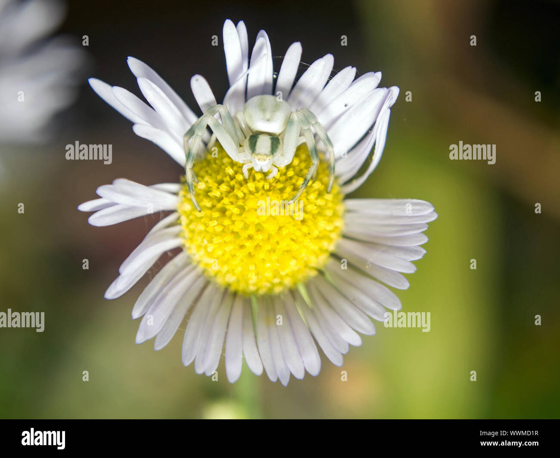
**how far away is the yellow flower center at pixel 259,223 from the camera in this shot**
3.4 cm

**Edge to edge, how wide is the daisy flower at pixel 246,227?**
2.2 cm

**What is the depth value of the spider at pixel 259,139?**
3.4 cm

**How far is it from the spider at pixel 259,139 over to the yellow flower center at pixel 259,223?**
0.5 cm

